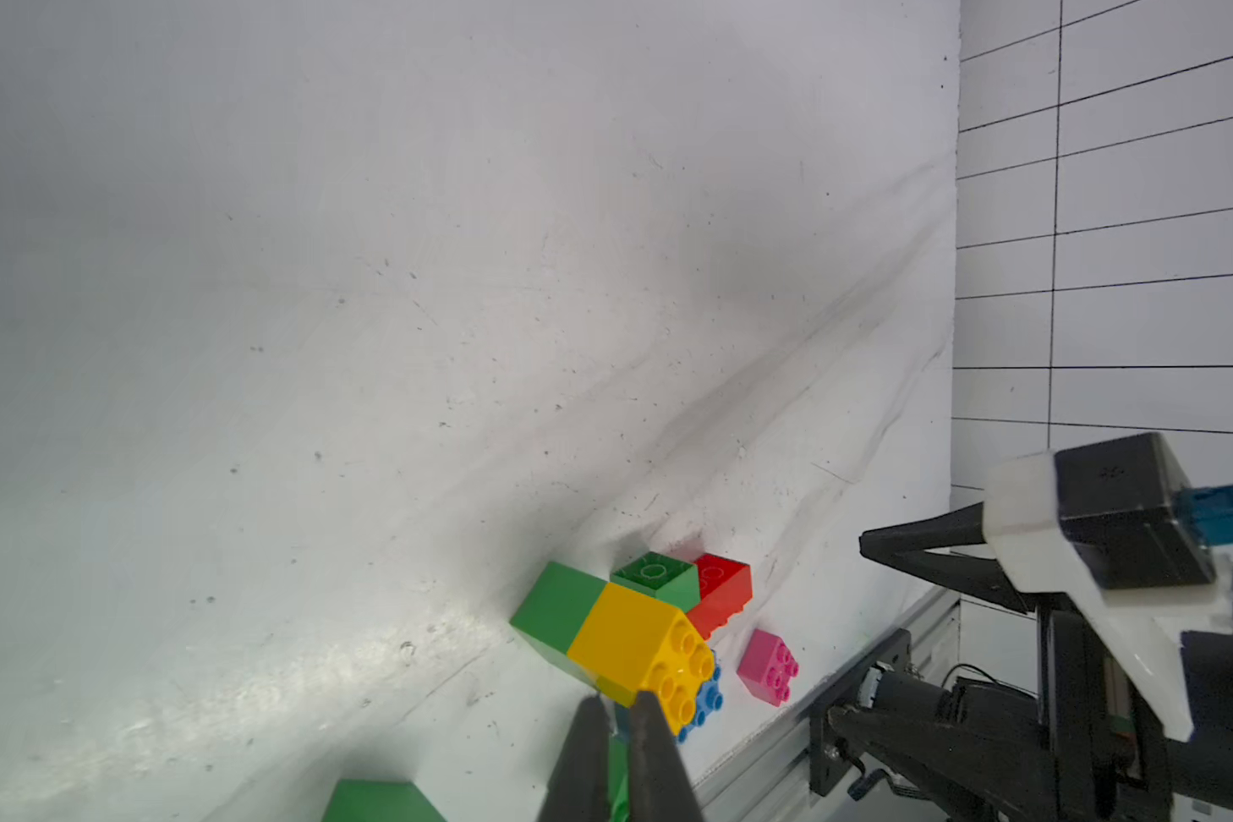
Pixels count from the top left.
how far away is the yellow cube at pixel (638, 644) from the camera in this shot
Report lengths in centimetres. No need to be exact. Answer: 21 cm
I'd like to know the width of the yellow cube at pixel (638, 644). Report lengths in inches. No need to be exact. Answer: 2 in
